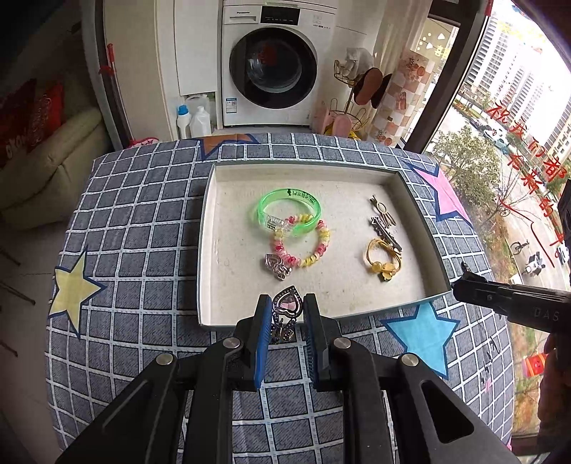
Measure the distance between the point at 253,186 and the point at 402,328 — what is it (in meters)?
0.268

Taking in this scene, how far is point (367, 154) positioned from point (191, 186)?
319mm

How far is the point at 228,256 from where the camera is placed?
0.789 ft

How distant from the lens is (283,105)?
3.370 ft

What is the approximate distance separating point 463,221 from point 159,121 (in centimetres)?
123.8

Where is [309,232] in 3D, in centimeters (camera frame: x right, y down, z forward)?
(2.7, -1.4, 26.6)

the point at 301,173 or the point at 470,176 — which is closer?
the point at 301,173

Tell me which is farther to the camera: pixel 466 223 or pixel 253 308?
pixel 466 223

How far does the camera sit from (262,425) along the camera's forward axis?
15.6cm

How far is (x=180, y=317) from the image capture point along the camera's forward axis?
201mm

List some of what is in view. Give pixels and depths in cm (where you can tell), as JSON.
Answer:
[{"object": "pink-yellow bead bracelet", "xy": [307, 246]}, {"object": "pink heart pendant", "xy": [287, 307], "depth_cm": 12.5}, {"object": "yellow hair tie", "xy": [382, 257]}, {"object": "table", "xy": [136, 214], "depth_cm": 25.5}, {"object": "washing machine", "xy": [273, 68], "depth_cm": 86.8}, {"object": "shallow tray", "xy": [207, 250], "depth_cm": 23.1}]

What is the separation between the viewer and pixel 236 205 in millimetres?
278

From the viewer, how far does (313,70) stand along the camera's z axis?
81.0 centimetres

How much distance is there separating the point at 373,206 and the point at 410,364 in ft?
0.918

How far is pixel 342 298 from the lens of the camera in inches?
9.07

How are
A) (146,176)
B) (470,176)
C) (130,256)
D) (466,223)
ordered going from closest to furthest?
1. (130,256)
2. (146,176)
3. (466,223)
4. (470,176)

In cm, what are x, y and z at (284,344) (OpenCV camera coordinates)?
(-0.3, 9.9, 20.2)

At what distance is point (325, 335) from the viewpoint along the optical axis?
0.083 m
